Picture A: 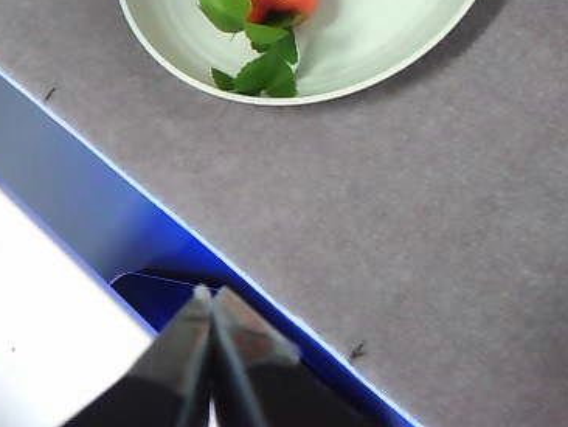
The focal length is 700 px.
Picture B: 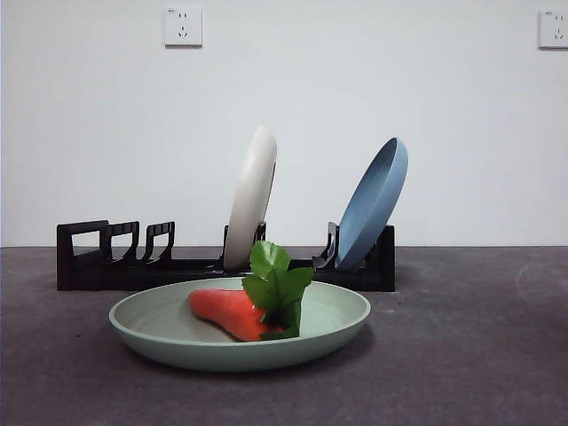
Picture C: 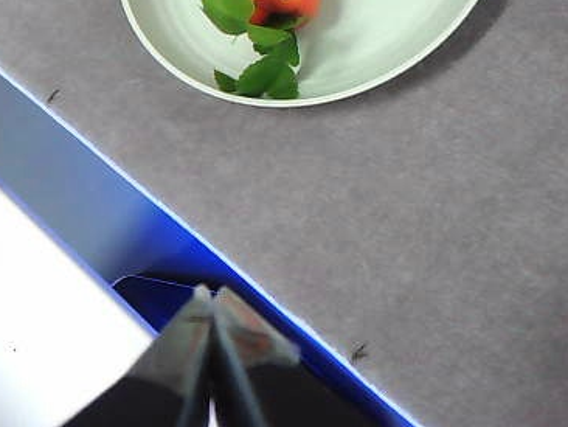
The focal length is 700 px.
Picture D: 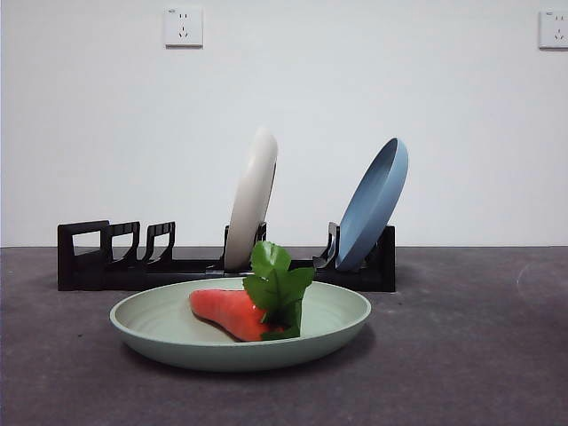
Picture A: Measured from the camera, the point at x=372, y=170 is 34.5 cm away.
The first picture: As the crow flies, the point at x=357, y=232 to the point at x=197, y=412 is 24.0 cm.
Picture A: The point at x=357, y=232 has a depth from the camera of 34.0 cm.
